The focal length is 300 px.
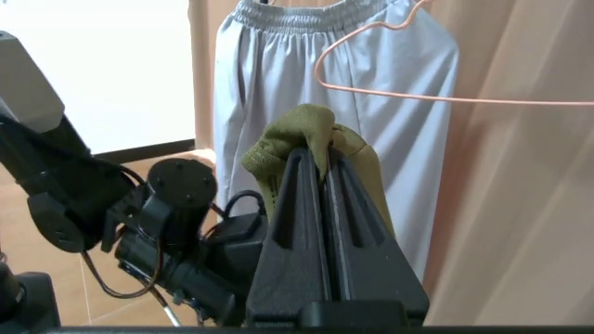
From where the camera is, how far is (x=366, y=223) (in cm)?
9.2

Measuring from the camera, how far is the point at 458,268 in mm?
786

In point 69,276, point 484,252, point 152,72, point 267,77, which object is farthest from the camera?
point 152,72

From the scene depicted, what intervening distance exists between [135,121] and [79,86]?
0.34 meters

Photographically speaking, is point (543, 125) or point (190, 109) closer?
point (543, 125)

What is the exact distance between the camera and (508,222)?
0.67m

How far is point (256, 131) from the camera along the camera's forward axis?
1.875 feet

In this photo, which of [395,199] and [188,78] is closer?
[395,199]

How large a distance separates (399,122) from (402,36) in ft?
0.49

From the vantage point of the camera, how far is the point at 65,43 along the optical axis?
1.45 metres

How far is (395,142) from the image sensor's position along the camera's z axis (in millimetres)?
573

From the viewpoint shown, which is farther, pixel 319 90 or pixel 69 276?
pixel 69 276

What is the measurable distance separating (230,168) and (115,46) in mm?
1465

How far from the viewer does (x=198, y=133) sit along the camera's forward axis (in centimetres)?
210.4

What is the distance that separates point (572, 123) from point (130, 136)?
2018 mm

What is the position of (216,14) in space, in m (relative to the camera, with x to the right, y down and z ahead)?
(-0.411, -0.792, 1.528)

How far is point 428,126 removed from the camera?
557 mm

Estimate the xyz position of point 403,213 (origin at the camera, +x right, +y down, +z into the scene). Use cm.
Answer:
(22.4, 9.5, 63.0)

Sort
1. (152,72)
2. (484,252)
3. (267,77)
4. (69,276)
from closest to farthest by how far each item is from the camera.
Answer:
1. (267,77)
2. (484,252)
3. (69,276)
4. (152,72)

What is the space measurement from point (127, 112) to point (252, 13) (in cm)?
159.8

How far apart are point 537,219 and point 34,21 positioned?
201.1cm

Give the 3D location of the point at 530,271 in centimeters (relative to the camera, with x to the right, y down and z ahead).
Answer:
(51.8, 22.8, 65.8)

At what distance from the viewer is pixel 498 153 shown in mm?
638
